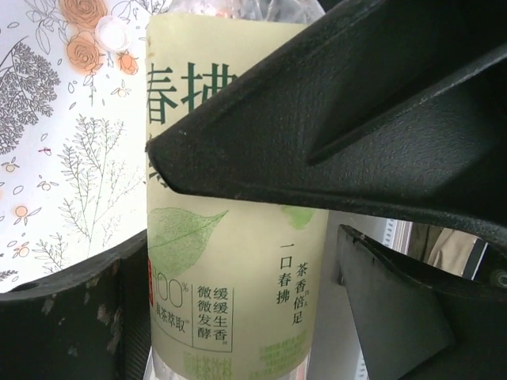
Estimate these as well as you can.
If the white cap @ (113, 32) and the broad black bar were packed into a tray keeping their left-to-right order from the photo, which end would the broad black bar go in, left or right?
Answer:
right
Would a camera move just long enough to touch the white cap @ (113, 32) be too short to touch the broad black bar?
Answer:
no
In top-left-origin pixel coordinates, would checking whether the y of the broad black bar exceeds the y of the white cap @ (113, 32) return true?
Answer:
yes
